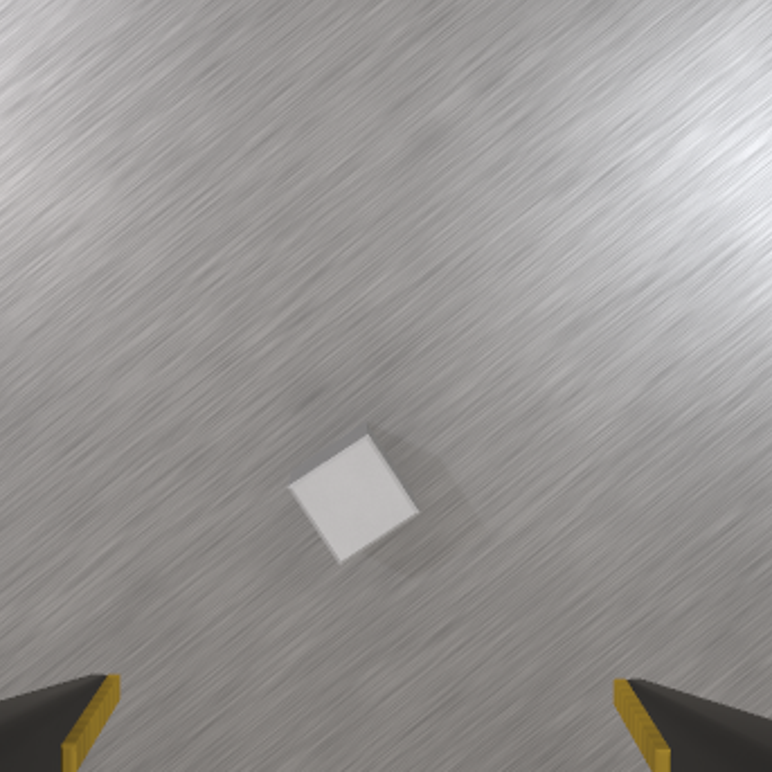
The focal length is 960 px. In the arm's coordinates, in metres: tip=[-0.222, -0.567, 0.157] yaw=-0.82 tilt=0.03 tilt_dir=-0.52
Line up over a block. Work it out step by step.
Block: at (352, 494)
Going straight down, the gripper lands at: (355, 488)
Error right in the image ≈ -0.001 m
Error up in the image ≈ -0.001 m
Image right, in the arm's axes = (cos(yaw), sin(yaw)) = (cos(-0.82), sin(-0.82)) = (0.682, -0.731)
Image up, in the arm's axes = (-sin(yaw), cos(yaw)) = (0.731, 0.682)
Move = error right × image right + error up × image up = -0.001 × (0.682, -0.731) + (-0.001) × (0.731, 0.682) = (-0.001, 0.000) m
New position = tip + move = (-0.222, -0.567) + (-0.001, 0.000) = (-0.223, -0.567) m
Distance to move = √((-0.001)² + 0.000²) = 0.001 m
Lined up already (within 0.02 m)? 0.001 < 0.02, so yes
